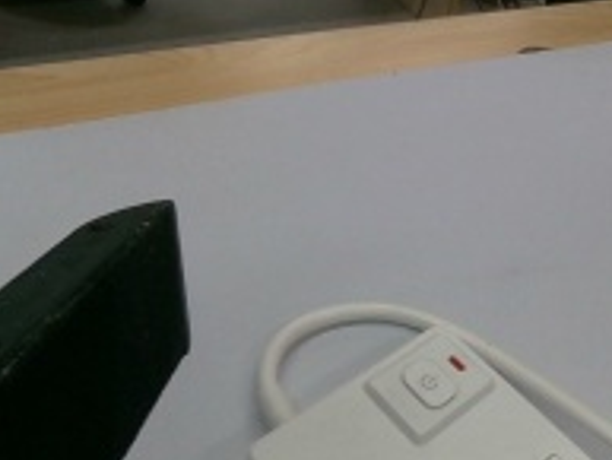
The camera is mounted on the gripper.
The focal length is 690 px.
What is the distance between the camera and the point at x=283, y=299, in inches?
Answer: 11.4 in
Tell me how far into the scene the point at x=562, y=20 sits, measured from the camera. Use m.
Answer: 0.545 m
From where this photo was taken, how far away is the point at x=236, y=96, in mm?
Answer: 396 mm
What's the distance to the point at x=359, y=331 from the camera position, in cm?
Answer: 27.7 cm
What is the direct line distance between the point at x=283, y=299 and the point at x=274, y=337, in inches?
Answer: 1.1 in
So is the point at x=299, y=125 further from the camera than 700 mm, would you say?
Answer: nope
